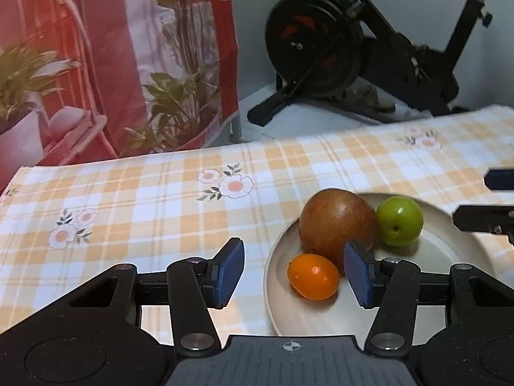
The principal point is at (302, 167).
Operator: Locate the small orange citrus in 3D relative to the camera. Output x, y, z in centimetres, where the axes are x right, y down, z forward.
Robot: (1.5, 7.9, 23.5)
